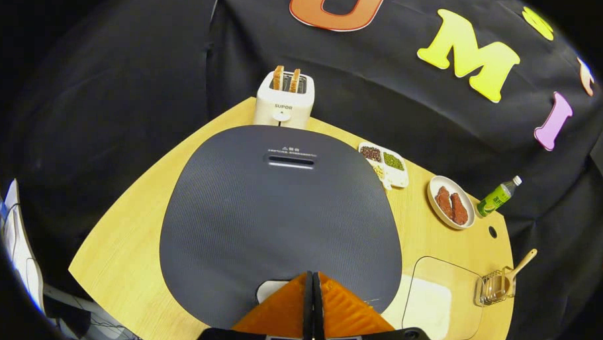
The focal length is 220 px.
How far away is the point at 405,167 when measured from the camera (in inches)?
21.07

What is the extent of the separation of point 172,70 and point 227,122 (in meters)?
0.361

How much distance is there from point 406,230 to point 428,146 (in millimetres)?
432

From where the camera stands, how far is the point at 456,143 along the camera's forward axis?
1.956ft

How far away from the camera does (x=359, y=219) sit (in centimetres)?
16.6

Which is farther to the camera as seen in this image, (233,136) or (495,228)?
(495,228)

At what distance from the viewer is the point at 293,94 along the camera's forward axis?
1.269 feet

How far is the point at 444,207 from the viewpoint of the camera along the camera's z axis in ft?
1.449

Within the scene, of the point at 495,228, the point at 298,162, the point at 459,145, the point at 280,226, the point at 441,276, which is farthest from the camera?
the point at 459,145

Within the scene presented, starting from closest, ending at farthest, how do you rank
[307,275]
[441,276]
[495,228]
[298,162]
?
[307,275] → [298,162] → [441,276] → [495,228]

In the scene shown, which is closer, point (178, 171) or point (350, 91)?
point (178, 171)

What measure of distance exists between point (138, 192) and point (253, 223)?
31.4 centimetres

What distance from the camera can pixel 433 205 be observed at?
0.431m

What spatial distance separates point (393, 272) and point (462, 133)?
686 millimetres

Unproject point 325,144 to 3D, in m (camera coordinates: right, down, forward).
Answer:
(0.024, -0.030, 0.213)

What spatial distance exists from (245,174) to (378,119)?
0.608m

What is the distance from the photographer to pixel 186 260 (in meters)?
0.120

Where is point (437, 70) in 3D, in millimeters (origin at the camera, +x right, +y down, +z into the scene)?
(408, -371, 489)

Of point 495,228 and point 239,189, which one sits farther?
point 495,228

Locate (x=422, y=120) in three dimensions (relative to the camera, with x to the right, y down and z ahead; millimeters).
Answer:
(397, -198, 608)

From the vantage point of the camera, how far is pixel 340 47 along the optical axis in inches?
21.39

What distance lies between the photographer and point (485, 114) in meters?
0.483

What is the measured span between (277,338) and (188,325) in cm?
24.2
